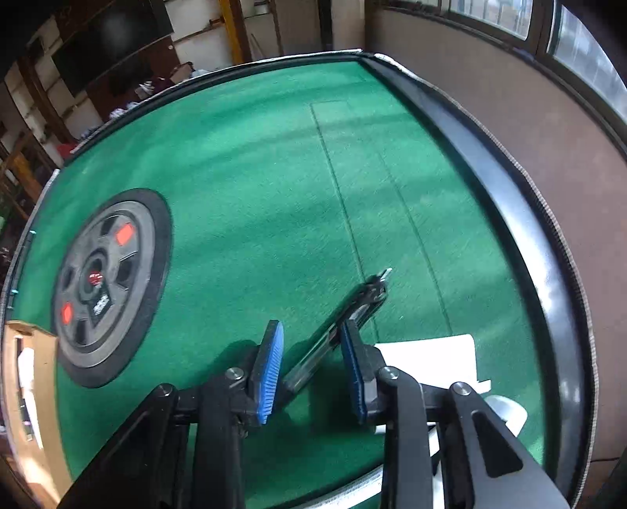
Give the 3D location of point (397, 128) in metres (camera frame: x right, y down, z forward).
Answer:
(0.092, -0.148, 0.221)

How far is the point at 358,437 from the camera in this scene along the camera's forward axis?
0.107 m

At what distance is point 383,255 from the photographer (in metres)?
0.155

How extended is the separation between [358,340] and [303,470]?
0.088m

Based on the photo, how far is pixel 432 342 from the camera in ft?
0.340

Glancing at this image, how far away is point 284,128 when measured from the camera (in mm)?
233

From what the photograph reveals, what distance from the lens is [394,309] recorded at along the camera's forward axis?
139 millimetres

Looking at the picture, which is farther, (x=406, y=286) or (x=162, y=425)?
(x=406, y=286)

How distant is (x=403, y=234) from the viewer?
161mm

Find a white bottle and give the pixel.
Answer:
(508, 411)

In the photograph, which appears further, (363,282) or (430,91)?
(430,91)

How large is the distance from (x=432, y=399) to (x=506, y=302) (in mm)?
116

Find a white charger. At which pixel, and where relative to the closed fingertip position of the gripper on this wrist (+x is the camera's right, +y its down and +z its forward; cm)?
(431, 359), offset (5.5, 0.8, -3.2)

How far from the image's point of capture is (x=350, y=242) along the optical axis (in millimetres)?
162

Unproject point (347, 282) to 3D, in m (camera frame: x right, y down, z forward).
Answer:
(0.021, 0.011, 0.150)

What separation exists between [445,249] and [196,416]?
173 millimetres

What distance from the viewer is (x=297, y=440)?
4.29 inches

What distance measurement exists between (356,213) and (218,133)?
204 millimetres

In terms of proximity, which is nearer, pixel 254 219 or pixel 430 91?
pixel 254 219
